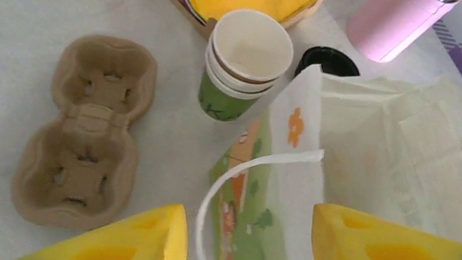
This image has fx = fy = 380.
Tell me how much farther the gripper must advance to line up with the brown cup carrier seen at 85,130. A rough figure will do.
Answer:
10 in
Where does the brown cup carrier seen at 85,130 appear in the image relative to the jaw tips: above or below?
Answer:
above
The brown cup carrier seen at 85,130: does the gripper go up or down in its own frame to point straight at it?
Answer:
down
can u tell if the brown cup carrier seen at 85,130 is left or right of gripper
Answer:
left
